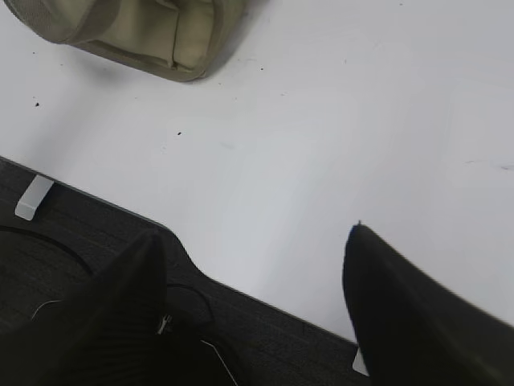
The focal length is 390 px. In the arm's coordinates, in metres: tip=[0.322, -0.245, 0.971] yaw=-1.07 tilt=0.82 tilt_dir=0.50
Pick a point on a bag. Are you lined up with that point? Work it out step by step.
Bag: pixel (170, 39)
Going straight down, the gripper lands at: (248, 332)
Offset right in the picture ≈ -0.071 m
Offset up in the picture ≈ 0.230 m
Picture right, in the arm's axes = (cos(yaw), sin(yaw)) = (cos(-1.07), sin(-1.07)) = (0.480, -0.877)
Picture up, in the arm's axes = (-sin(yaw), cos(yaw)) = (0.877, 0.480)
Move = offset right × picture right + offset up × picture up = -0.071 × (0.480, -0.877) + 0.230 × (0.877, 0.480) = (0.168, 0.173) m
Goal = tip + move = (0.322, -0.245) + (0.168, 0.173) = (0.490, -0.072) m
Distance to move = √(0.168² + 0.173²) = 0.241 m
Lined up (within 0.02 m)? 0.241 ≥ 0.02, so no
